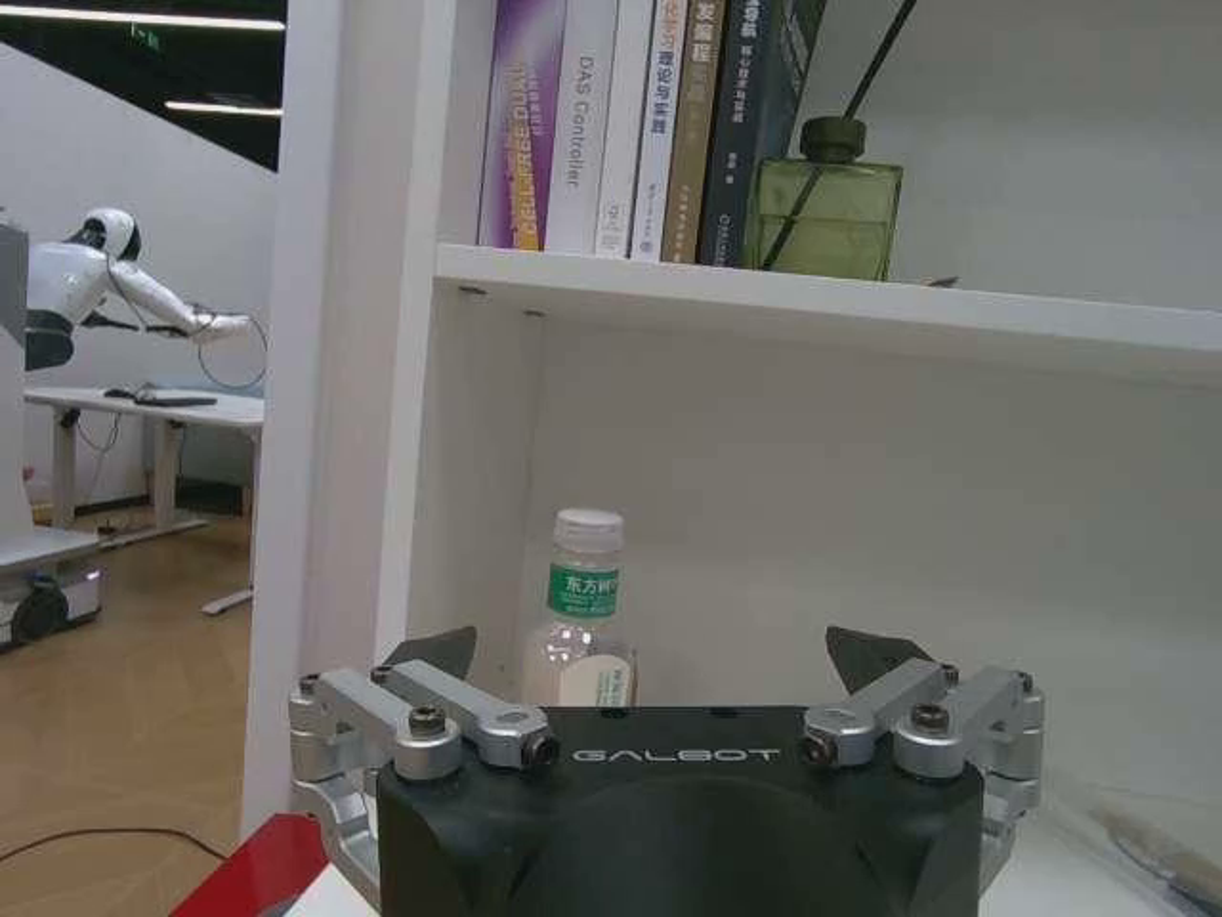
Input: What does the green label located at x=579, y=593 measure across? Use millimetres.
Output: It's about 26 mm across.
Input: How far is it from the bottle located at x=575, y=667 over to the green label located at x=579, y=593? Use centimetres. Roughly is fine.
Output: I get 4 cm.
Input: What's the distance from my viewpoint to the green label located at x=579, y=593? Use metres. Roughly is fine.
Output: Somewhere near 0.43 m.
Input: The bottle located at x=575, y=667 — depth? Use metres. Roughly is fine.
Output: 0.42 m from the camera.
